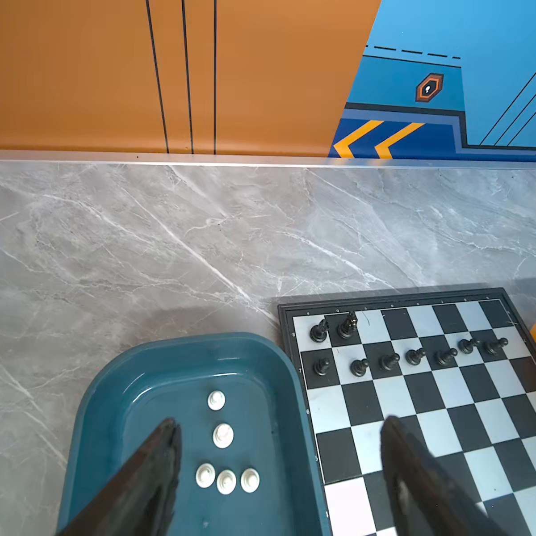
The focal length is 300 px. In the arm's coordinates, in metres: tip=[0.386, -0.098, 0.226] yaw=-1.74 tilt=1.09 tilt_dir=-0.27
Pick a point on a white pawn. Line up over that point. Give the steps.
White pawn: at (249, 477)
Where the gripper would land: (233, 471)
Offset right in the image ≈ 0.013 m
Offset up in the image ≈ -0.005 m
Image right, in the arm's axes = (cos(yaw), sin(yaw)) = (cos(-1.74), sin(-1.74)) = (-0.168, -0.986)
Image up, in the arm's axes = (-sin(yaw), cos(yaw)) = (0.986, -0.168)
Move = offset right × image right + offset up × image up = 0.013 × (-0.168, -0.986) + (-0.005) × (0.986, -0.168) = (-0.007, -0.012) m
New position = tip + move = (0.386, -0.098) + (-0.007, -0.012) = (0.379, -0.110) m
Length of the move = √((-0.007)² + (-0.012)²) = 0.014 m
Lined up to begin with (within 0.02 m)? 0.014 < 0.02, so yes
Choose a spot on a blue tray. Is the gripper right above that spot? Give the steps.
Blue tray: at (159, 380)
Where the gripper would land: (233, 471)
Offset right in the image ≈ -0.074 m
Offset up in the image ≈ 0.066 m
Image right, in the arm's axes = (cos(yaw), sin(yaw)) = (cos(-1.74), sin(-1.74)) = (-0.168, -0.986)
Image up, in the arm's axes = (-sin(yaw), cos(yaw)) = (0.986, -0.168)
Move = offset right × image right + offset up × image up = -0.074 × (-0.168, -0.986) + 0.066 × (0.986, -0.168) = (0.078, 0.062) m
New position = tip + move = (0.386, -0.098) + (0.078, 0.062) = (0.464, -0.036) m
Length of the move = √(0.078² + 0.062²) = 0.100 m
Lined up (within 0.02 m)? 0.100 ≥ 0.02, so no
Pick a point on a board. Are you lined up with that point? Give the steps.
Board: at (487, 410)
Where the gripper would land: (233, 471)
Offset right in the image ≈ 0.259 m
Offset up in the image ≈ 0.047 m
Image right, in the arm's axes = (cos(yaw), sin(yaw)) = (cos(-1.74), sin(-1.74)) = (-0.168, -0.986)
Image up, in the arm's axes = (-sin(yaw), cos(yaw)) = (0.986, -0.168)
Move = offset right × image right + offset up × image up = 0.259 × (-0.168, -0.986) + 0.047 × (0.986, -0.168) = (0.003, -0.263) m
New position = tip + move = (0.386, -0.098) + (0.003, -0.263) = (0.389, -0.361) m
Length of the move = √(0.003² + (-0.263)²) = 0.263 m
Lined up (within 0.02 m)? 0.263 ≥ 0.02, so no
